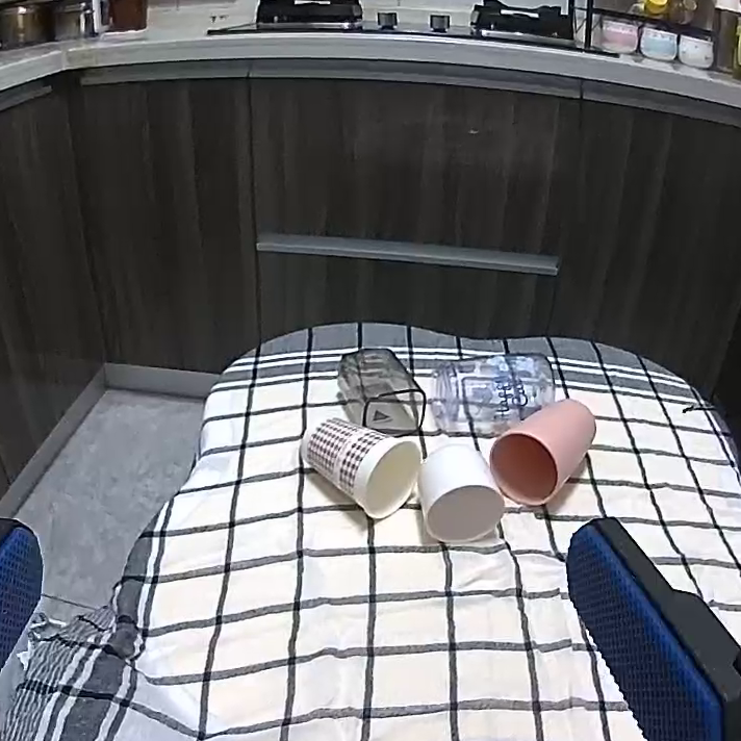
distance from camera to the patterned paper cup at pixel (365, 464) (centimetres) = 52.0
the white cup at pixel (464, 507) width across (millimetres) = 62
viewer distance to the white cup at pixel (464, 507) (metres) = 0.500
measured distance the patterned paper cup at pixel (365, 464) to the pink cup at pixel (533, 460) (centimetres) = 16.8
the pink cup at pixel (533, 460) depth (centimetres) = 56.2
